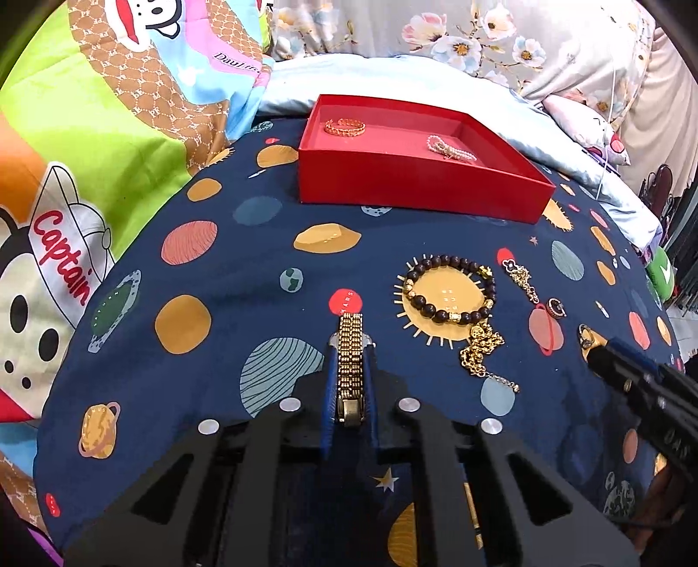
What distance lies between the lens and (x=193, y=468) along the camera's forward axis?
0.151 feet

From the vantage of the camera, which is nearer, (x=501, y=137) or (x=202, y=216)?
(x=202, y=216)

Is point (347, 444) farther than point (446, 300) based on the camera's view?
No

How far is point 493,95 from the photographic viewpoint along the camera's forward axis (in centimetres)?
74.8

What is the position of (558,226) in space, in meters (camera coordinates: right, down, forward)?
(0.246, -0.067, 0.241)

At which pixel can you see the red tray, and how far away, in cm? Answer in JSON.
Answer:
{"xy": [418, 192], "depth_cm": 20.4}

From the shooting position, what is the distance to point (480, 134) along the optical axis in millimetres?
312

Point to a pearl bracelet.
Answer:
(449, 148)

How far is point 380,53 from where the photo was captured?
0.821 meters

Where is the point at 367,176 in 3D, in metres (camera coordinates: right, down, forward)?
(0.014, -0.082, 0.194)

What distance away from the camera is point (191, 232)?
185mm

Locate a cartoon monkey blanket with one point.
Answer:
[87,130]

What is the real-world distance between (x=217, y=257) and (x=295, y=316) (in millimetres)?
76

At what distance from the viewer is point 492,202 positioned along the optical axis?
20.9 cm

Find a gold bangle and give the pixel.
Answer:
(344, 128)

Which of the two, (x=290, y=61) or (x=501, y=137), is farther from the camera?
(x=290, y=61)

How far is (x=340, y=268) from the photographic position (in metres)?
0.168

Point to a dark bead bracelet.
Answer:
(449, 289)

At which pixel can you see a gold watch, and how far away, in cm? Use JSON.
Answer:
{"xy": [351, 362], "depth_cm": 11.8}

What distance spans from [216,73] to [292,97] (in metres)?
0.160

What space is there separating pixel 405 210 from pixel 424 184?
0.030 m

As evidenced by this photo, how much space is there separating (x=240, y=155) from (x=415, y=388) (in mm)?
304

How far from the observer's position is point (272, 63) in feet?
1.797
